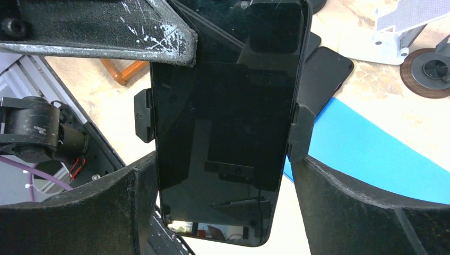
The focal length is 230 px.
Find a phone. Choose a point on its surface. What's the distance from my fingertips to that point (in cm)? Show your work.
Where the fingertips would meet: at (226, 154), depth ≈ 15.0 cm
Phone: at (224, 100), depth ≈ 10.9 cm
Forward = object depth - fingertip depth = 10.9 - 15.0 = -4.1 cm
Right of the fingertips ≈ -0.1 cm
Down from the fingertips ≈ -3.0 cm
Straight-line distance = √(forward² + right² + down²) = √((-4.1)² + (-0.1)² + (-3.0)²) = 5.1 cm
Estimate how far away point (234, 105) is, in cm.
10.9
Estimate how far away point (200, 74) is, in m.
0.10
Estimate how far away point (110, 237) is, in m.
0.08
